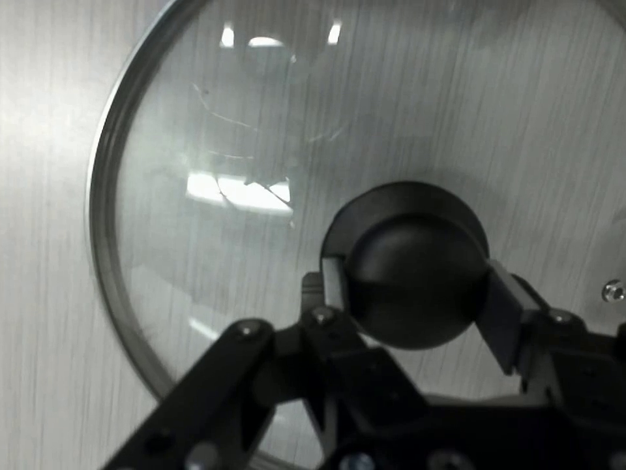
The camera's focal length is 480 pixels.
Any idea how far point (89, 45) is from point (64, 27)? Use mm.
11
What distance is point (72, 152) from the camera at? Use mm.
199
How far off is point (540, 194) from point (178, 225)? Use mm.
155
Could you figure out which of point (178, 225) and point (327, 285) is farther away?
point (178, 225)
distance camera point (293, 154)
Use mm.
198
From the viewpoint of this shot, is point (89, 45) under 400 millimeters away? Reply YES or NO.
YES.
